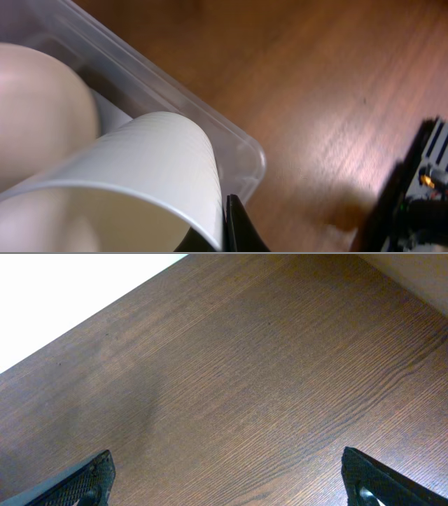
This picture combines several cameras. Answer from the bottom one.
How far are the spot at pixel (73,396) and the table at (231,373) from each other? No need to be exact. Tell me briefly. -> About 10 inches apart.
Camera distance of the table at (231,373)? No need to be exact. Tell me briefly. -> About 14 inches.
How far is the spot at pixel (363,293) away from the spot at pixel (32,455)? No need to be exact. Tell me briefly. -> 23 inches or so.
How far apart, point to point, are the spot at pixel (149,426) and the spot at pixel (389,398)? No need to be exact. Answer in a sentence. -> That's roughly 13 inches.
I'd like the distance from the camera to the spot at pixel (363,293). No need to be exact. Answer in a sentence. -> I'd say 15 inches.
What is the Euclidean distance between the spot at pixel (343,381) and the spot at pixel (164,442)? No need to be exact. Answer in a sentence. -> It comes to 11 inches.
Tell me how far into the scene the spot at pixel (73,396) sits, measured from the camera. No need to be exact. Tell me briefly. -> 15 inches or so.
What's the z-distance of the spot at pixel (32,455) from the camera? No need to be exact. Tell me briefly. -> 13 inches or so.
